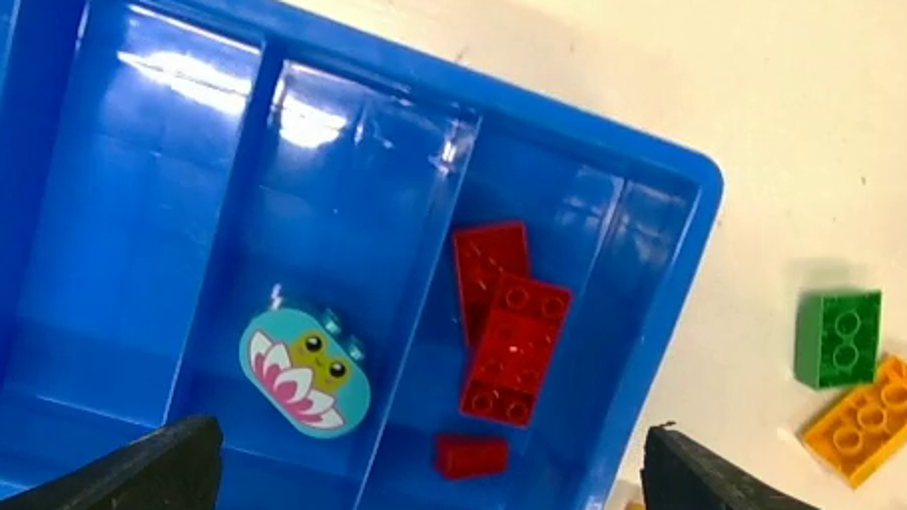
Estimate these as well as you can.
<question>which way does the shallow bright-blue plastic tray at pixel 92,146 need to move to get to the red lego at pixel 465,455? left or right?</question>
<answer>Right.</answer>
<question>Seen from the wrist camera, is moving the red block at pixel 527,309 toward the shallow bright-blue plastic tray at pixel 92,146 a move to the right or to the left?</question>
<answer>Left.</answer>
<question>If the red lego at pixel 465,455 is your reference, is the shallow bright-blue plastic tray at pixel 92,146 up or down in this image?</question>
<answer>Up.</answer>
